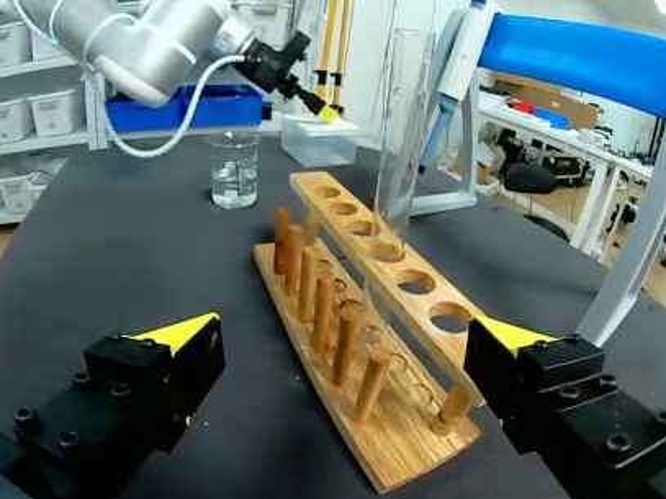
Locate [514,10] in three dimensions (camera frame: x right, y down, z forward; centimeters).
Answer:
(188.4, -239.6, 255.4)

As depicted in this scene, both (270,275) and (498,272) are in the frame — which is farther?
(498,272)

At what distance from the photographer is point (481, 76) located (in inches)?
112.07

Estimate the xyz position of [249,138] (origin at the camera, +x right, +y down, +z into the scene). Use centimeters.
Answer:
(-10.6, -13.7, 40.7)

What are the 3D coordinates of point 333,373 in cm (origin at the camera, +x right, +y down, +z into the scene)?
(-0.1, 7.4, 19.7)

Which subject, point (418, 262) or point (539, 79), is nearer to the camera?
point (418, 262)

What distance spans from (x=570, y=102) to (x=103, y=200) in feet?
11.190

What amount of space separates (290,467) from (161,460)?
74 millimetres

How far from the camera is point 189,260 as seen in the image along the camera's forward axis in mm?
316

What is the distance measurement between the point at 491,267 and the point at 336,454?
261 millimetres

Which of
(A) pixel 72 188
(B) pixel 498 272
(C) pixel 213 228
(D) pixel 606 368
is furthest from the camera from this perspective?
(A) pixel 72 188

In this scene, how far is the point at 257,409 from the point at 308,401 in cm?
3.2

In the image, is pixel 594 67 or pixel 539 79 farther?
pixel 539 79

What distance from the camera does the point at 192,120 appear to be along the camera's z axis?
155.1 cm

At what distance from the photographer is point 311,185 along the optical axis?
0.914 feet

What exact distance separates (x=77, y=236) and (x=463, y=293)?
419 millimetres

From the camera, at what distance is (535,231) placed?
42.7cm

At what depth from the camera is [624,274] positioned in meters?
0.183

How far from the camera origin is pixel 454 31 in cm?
32.0

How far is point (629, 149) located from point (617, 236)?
3.143 m

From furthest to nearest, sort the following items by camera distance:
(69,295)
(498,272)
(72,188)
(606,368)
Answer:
(72,188)
(498,272)
(69,295)
(606,368)

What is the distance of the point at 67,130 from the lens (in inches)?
53.36

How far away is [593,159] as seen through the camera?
1.328m
